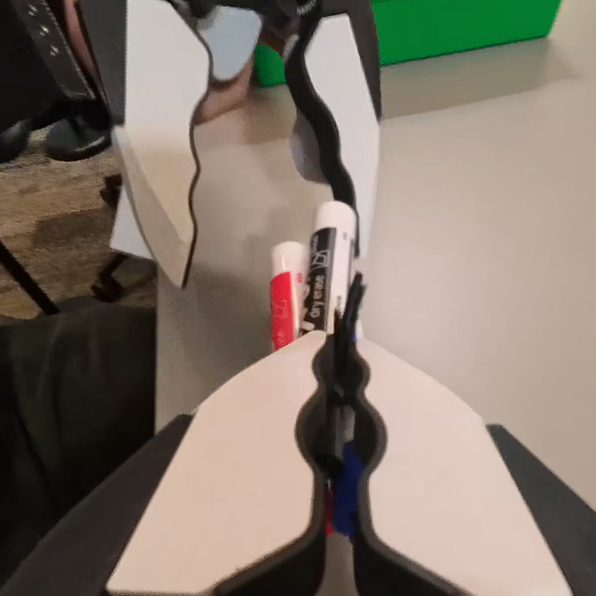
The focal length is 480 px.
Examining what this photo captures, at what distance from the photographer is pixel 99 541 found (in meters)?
0.070

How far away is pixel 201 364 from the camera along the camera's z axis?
257mm

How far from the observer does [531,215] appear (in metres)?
0.302

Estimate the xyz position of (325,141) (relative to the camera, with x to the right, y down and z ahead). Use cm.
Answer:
(1.4, -6.3, 21.6)

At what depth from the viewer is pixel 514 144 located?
13.95 inches

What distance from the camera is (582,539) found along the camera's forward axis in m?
0.065

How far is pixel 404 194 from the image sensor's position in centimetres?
33.0

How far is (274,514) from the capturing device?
0.072m

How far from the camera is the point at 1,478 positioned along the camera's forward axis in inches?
11.42

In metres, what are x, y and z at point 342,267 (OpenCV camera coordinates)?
(0.018, -0.009, 0.179)

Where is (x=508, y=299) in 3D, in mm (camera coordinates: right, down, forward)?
(117, 2, 259)

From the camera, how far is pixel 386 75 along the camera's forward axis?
17.31 inches
